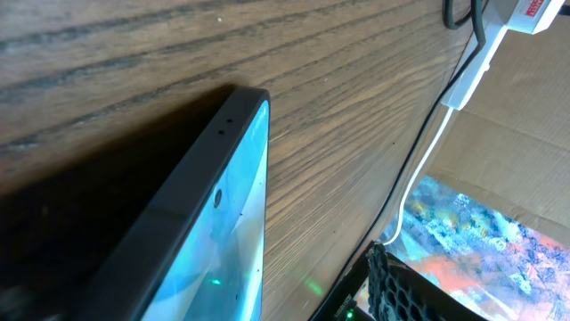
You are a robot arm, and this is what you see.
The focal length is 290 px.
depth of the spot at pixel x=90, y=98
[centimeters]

5.1 cm

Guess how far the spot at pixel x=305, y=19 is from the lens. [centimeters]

8.6 cm

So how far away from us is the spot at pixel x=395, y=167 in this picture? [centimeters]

33.7 cm

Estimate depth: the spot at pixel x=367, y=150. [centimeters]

20.7 cm

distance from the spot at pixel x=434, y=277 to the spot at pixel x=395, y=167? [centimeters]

83.7 cm

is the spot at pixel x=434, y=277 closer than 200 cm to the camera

yes

